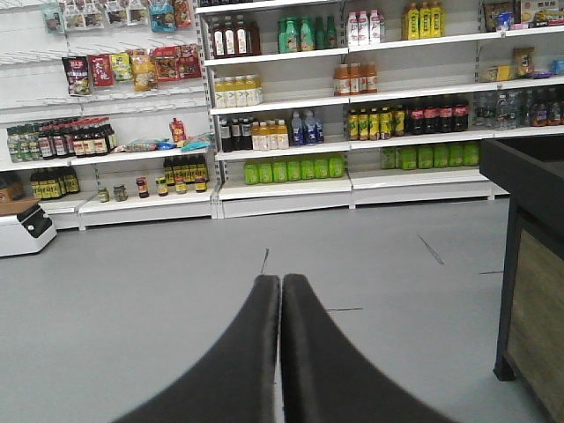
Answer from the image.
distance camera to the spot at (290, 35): 2.60 m
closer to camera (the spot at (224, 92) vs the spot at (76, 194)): The spot at (224, 92)
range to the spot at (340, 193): 2.81 m
